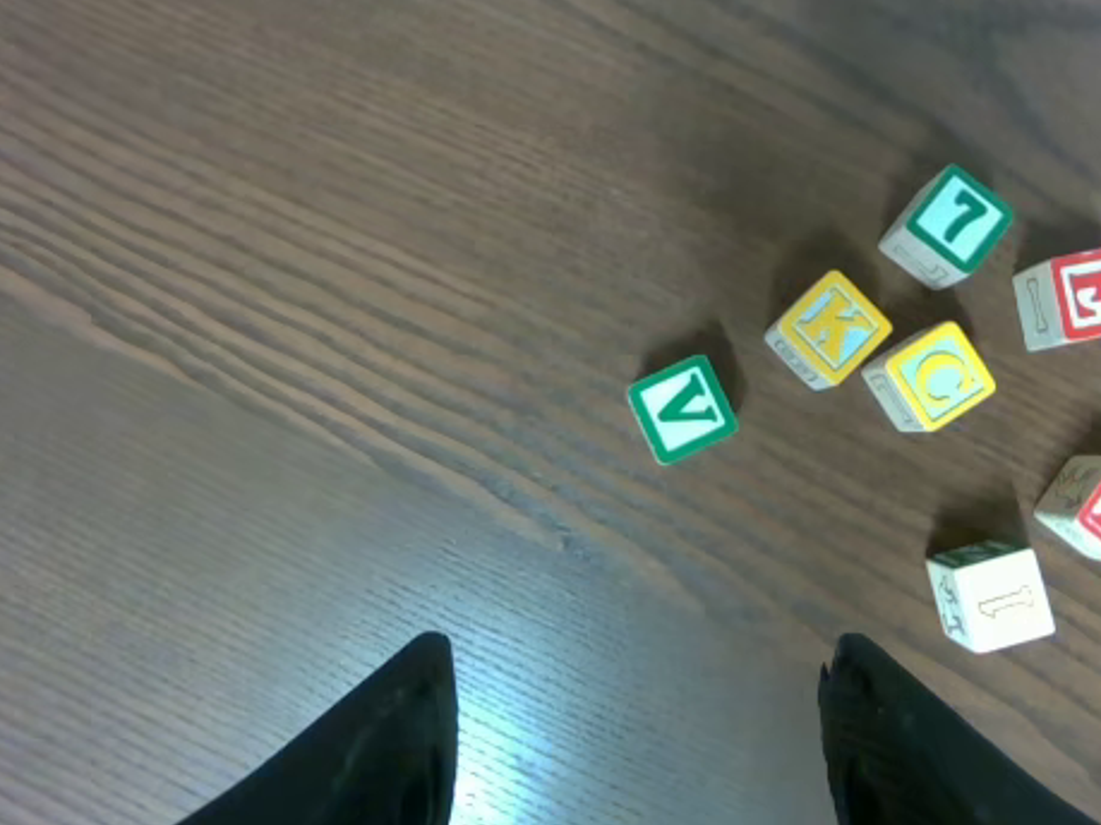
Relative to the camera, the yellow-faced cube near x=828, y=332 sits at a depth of 271 millimeters.
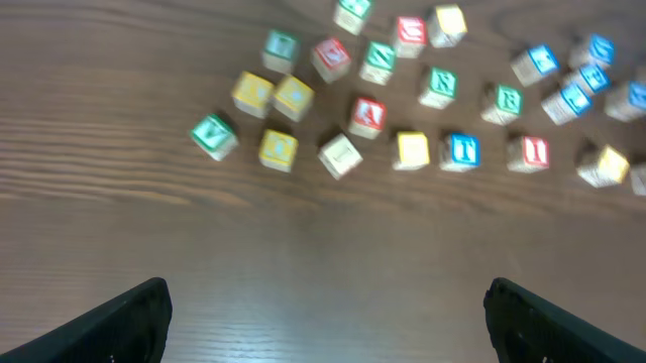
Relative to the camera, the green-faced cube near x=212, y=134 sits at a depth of 317 millimeters.
